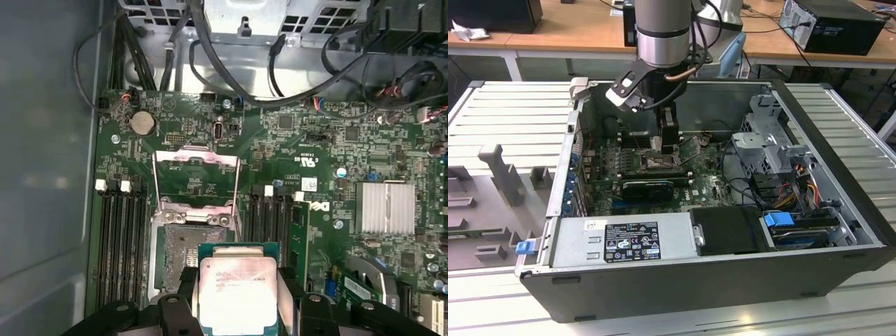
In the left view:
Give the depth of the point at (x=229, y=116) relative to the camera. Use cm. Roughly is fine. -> About 24 cm.
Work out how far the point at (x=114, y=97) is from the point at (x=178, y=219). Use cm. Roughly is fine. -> About 12 cm.
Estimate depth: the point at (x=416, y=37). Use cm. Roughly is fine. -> About 17 cm.
